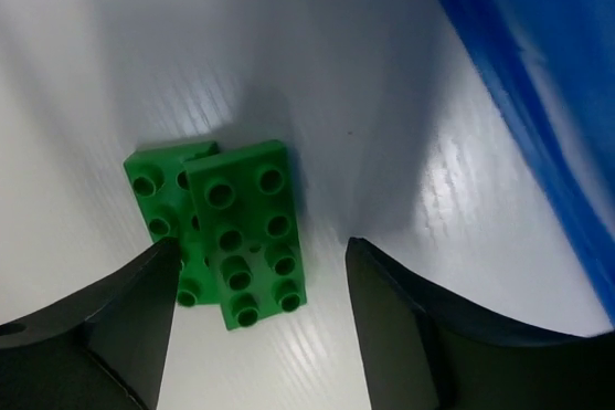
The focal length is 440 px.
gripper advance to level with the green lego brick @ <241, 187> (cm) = 0.6
